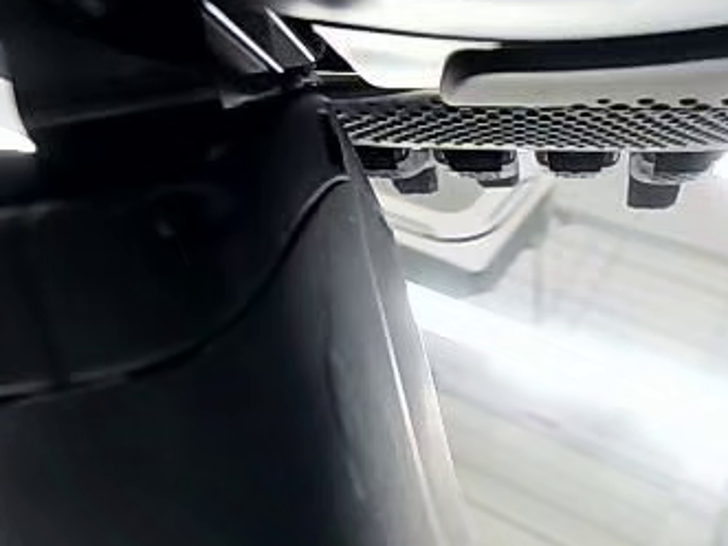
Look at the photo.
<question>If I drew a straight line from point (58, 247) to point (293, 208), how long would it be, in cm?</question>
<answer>1.7 centimeters</answer>
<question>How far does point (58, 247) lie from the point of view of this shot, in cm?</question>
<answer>5.0 centimeters</answer>
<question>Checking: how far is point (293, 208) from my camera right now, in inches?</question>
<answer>2.3 inches</answer>
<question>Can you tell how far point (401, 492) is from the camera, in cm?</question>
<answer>7.0 centimeters</answer>
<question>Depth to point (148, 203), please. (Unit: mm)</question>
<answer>51 millimeters</answer>
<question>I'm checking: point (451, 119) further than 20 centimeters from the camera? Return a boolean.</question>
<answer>false</answer>
